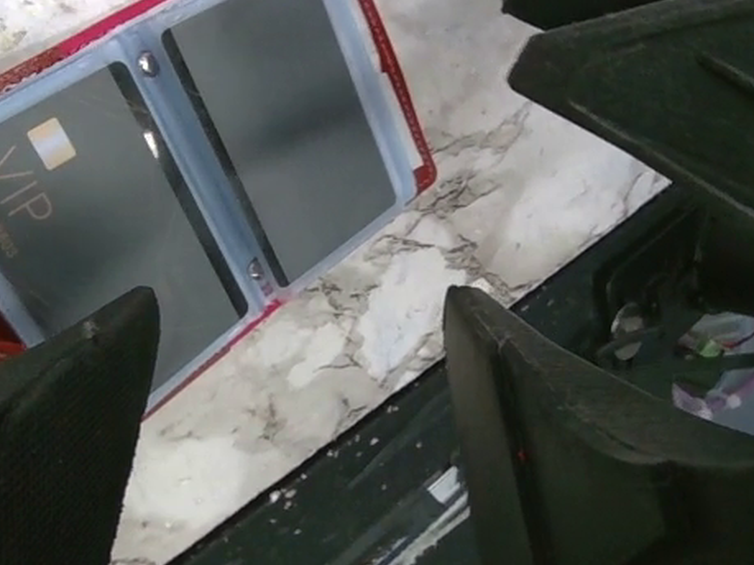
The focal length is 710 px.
| the card holder @ (186,158) lateral side relative to the gripper | Left. |
| fingers to the card holder @ (186,158) forward along the gripper's axis | 6cm. |
| fingers to the grey credit card @ (64,188) forward along the gripper's axis | 4cm. |
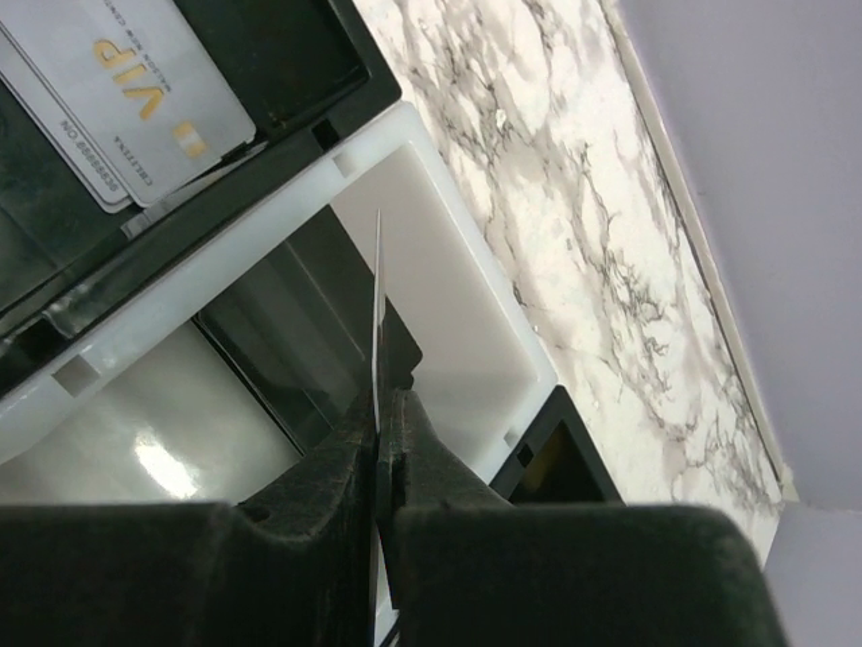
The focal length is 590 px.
| the silvery-white credit card @ (121,61) lateral side relative to the gripper | Left. |
| fingers to the silvery-white credit card @ (121,61) forward along the gripper's axis | 11cm. |
